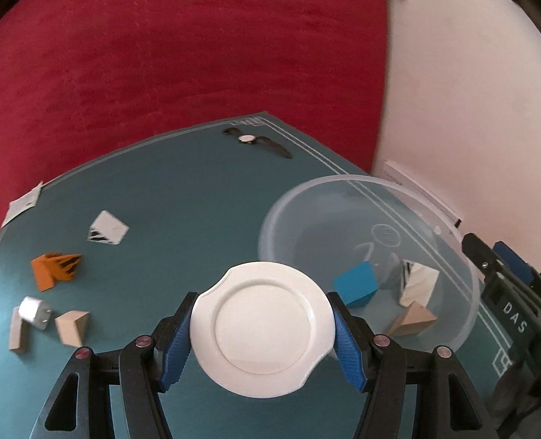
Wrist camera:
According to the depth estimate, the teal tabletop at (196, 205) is 274 mm from the camera.
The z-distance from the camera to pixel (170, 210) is 267 mm.
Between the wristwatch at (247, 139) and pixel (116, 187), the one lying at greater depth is the wristwatch at (247, 139).
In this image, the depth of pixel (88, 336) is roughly 138 mm.
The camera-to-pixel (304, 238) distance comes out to 227 mm.
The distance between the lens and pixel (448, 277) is 188 mm.
